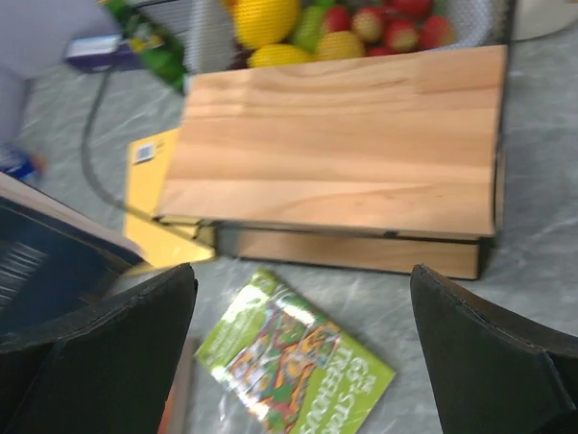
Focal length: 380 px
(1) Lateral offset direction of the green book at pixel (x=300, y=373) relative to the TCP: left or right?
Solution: Left, no doubt.
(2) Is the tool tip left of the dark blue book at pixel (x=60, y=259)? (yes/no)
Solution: no
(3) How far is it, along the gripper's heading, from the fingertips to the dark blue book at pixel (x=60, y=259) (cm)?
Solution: The dark blue book at pixel (x=60, y=259): 2.0 centimetres.
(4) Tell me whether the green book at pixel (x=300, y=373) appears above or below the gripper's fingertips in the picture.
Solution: In the picture, the green book at pixel (x=300, y=373) is below the gripper's fingertips.
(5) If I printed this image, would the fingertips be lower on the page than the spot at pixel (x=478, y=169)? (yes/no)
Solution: Yes.
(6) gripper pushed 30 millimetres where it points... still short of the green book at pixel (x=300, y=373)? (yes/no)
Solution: yes
